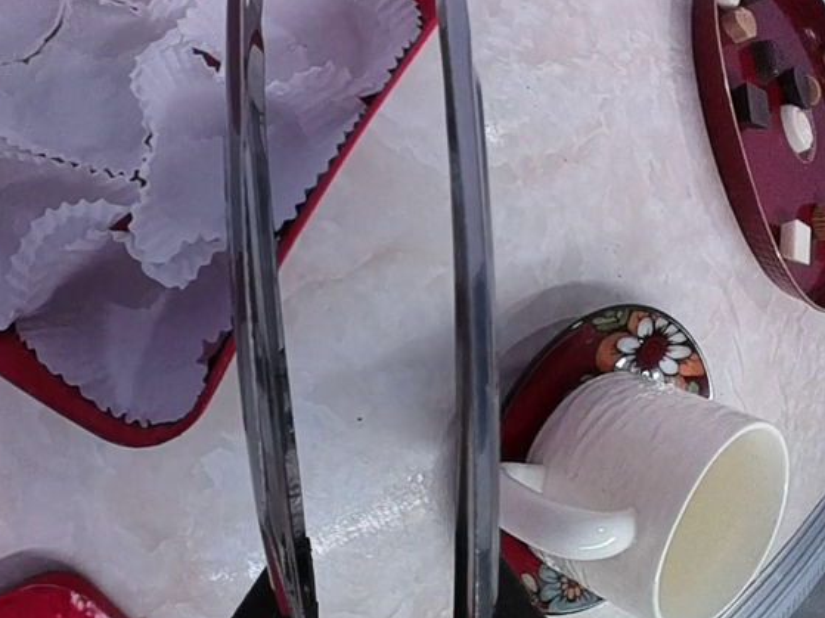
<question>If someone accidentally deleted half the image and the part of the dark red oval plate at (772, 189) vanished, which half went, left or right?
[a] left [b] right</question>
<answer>[b]</answer>
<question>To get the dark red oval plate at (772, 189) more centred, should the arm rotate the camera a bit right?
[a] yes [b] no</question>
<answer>[a]</answer>
